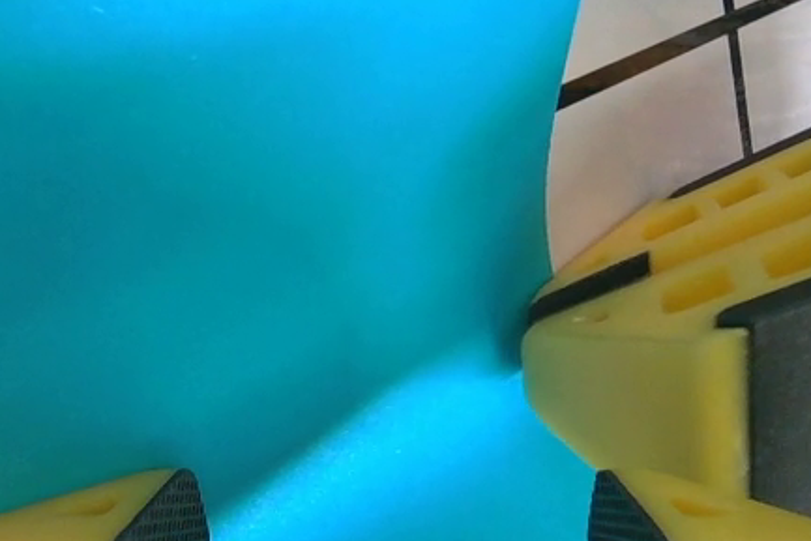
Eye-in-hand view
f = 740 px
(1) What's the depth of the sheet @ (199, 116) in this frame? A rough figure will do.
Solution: 9 cm
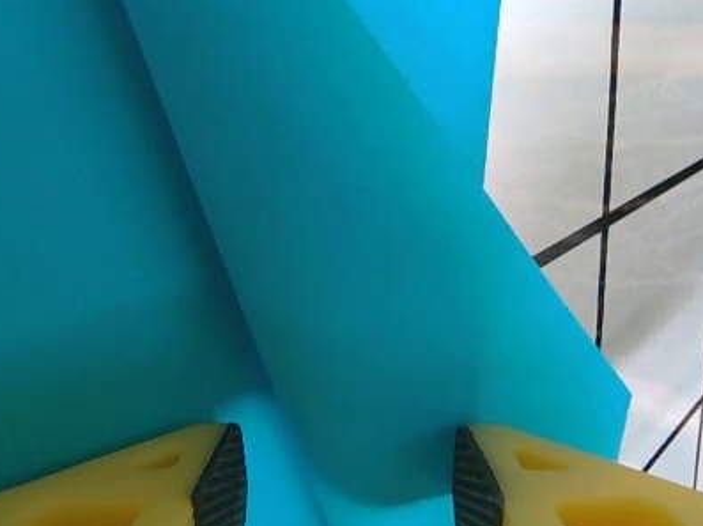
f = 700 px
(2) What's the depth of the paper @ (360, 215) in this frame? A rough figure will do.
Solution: 8 cm
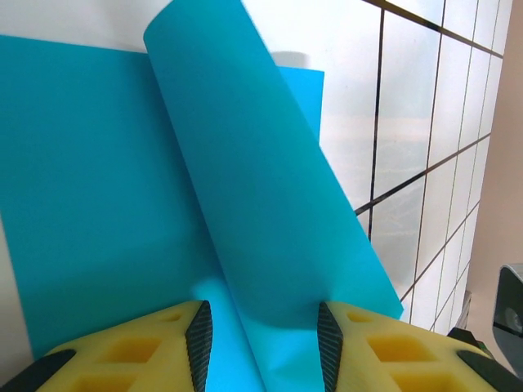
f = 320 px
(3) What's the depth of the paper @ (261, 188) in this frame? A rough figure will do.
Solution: 8 cm
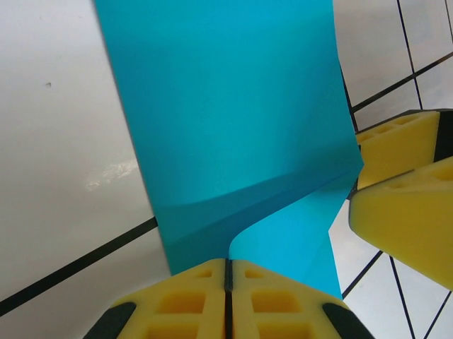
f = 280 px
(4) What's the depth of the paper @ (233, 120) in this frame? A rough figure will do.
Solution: 13 cm
